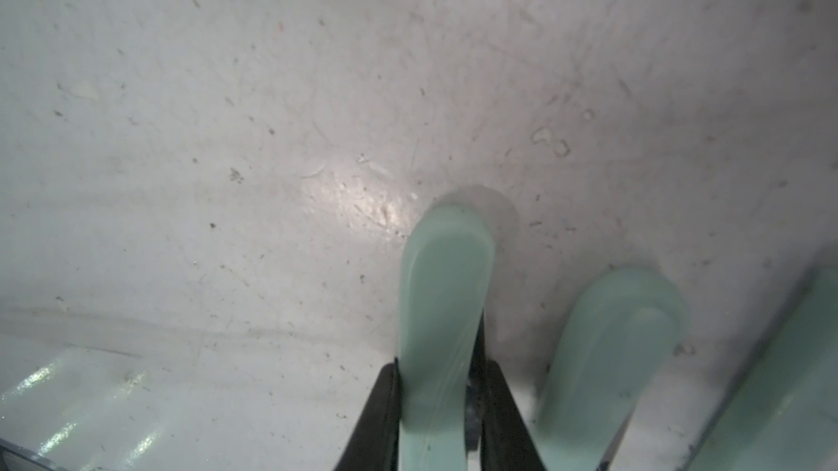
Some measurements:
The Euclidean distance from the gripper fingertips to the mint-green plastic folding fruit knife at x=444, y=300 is 3 cm.
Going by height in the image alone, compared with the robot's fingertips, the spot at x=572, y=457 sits lower.
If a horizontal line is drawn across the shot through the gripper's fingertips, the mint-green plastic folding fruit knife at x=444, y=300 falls above it.
